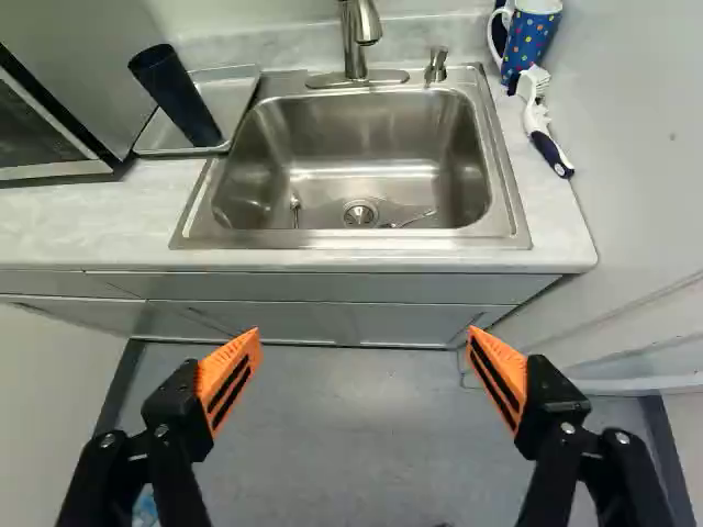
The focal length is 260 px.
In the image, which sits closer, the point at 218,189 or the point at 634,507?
the point at 634,507

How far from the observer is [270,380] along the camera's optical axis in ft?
3.960

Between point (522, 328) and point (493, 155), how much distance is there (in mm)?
403

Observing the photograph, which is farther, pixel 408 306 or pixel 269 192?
pixel 269 192

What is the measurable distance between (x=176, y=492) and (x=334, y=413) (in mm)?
1177

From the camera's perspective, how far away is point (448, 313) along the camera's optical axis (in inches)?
26.44

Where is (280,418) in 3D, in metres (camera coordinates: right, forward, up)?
(-0.349, 1.136, -0.628)

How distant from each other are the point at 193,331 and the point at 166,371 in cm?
44.6

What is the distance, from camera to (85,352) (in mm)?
1063

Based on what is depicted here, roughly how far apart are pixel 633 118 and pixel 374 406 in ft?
3.802

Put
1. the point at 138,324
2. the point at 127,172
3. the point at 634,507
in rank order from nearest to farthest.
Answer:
the point at 634,507, the point at 127,172, the point at 138,324

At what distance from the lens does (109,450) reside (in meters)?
0.096

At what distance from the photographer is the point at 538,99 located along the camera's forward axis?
0.572 m

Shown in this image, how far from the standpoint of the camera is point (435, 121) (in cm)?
67.7

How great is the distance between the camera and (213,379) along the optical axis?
128mm

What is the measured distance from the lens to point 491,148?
0.522 meters

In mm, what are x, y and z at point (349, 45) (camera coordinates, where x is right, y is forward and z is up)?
(-25, 568, 502)

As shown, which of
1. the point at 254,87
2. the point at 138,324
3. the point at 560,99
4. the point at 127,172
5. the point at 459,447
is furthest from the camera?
the point at 459,447

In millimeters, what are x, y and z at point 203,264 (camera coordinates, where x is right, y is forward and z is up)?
(-282, 469, 18)

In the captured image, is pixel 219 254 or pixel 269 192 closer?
pixel 219 254

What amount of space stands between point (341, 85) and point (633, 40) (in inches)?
21.46

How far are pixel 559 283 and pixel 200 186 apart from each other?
73.7cm

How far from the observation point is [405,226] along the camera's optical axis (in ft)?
2.343
